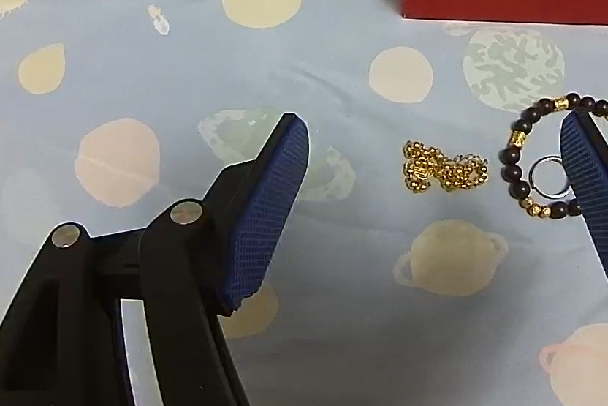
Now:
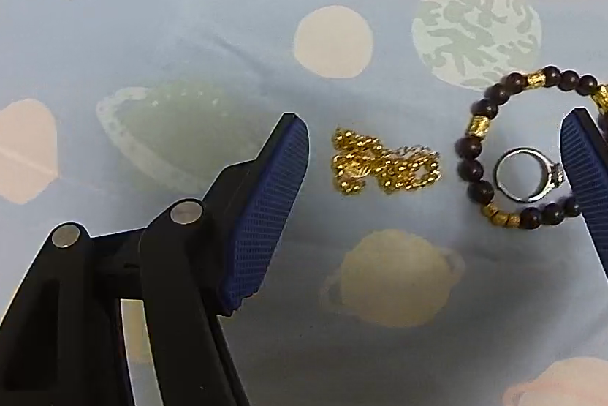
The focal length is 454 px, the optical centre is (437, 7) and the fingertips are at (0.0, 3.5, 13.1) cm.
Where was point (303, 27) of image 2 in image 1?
[376, 63]
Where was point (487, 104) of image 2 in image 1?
[523, 122]
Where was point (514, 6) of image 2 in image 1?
[543, 47]
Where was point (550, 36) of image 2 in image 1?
[571, 69]
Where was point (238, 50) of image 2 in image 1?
[323, 81]
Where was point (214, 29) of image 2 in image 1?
[300, 64]
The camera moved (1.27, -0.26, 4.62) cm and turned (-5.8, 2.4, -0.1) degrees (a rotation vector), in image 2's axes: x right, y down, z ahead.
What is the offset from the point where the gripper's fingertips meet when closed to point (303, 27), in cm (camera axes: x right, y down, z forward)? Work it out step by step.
In image 1: (376, 63)
Lens distortion: small
Without the rotation = (376, 63) rotated by (5.8, -2.4, 0.1) degrees = (357, 17)
Parallax in x = 357 − 303 = 54 px
Pixels from centre = 357 − 437 = -80 px
Depth = (focal length × move right − pixels from centre × move ahead) ÷ parallax = (454 × 1.27 − (-80) × 4.62) ÷ 54 = (576.58 − (-369.6)) ÷ 54 = 946.18 ÷ 54 = 17.5 cm
Right of the camera = (x − centre x) × depth ÷ focal length = (303 − 437) × 17.5 ÷ 454 = -5.2 cm
Down from the camera = (y − centre y) × depth ÷ focal length = (27 − 7) × 17.5 ÷ 454 = 0.8 cm
Offset = (right, down, depth) − fingertips = (-5.2, 0.8, 17.5) − (0.0, 3.5, 13.1) = (-5.2, -2.7, 4.4) cm
Would the fingertips close on that exact spot? no
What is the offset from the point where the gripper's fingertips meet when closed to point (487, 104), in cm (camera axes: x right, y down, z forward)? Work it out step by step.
In image 1: (523, 122)
Lens distortion: too large to triangulate
Estimated depth ≈ 15.9 cm
Right of the camera = (x − centre x) × depth ÷ focal length = (487 − 437) × 15.9 ÷ 454 = 1.8 cm
Down from the camera = (y − centre y) × depth ÷ focal length = (104 − 7) × 15.9 ÷ 454 = 3.4 cm
Offset = (right, down, depth) − fingertips = (1.8, 3.4, 15.9) − (0.0, 3.5, 13.1) = (1.8, -0.1, 2.8) cm
Would the fingertips close on that exact spot? no
